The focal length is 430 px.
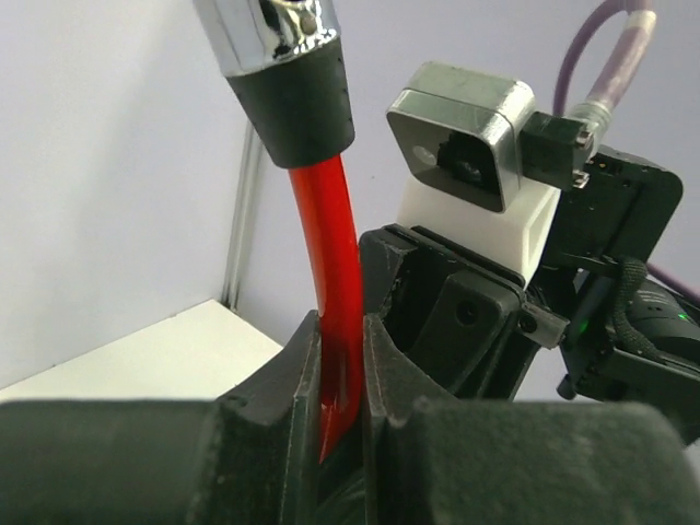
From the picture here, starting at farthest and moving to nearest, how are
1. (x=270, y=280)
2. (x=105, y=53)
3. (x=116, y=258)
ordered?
(x=270, y=280) → (x=116, y=258) → (x=105, y=53)

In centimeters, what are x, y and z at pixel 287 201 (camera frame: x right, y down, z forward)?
(-12.6, -12.7, 81.4)

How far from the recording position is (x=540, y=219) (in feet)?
0.45

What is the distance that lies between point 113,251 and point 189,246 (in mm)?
153

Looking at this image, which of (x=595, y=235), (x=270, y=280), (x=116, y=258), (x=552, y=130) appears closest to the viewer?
(x=552, y=130)

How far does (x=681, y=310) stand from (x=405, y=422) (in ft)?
0.82

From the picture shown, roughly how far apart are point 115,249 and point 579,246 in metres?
0.67

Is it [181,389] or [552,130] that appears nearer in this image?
[552,130]

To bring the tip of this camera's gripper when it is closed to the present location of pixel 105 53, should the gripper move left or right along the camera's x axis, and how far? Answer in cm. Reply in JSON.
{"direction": "left", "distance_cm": 30.2}

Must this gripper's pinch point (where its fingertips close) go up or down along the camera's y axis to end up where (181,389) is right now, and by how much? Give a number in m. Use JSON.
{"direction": "down", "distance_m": 0.182}

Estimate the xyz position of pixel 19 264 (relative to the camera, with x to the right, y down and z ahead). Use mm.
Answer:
(-439, -6, 552)

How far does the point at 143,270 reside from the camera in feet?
2.41

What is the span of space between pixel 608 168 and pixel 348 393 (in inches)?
5.65

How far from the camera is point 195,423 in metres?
0.03

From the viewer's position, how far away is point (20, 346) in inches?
23.93

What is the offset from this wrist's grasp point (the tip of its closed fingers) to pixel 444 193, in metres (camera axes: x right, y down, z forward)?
(0.036, -0.045, 0.002)

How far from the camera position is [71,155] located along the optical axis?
54.3 centimetres

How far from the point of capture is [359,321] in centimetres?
11.3

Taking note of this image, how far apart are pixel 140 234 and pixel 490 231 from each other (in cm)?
67.7

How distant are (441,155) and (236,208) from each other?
77.2 centimetres

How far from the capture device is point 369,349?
107 mm

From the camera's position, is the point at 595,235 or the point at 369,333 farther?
the point at 595,235

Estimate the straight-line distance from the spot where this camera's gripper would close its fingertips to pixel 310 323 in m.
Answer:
0.02

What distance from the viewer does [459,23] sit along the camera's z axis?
551 mm

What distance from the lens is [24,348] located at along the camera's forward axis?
614 mm

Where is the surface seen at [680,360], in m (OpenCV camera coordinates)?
(0.150, 0.042, 0.193)

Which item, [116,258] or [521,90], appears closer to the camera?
[521,90]
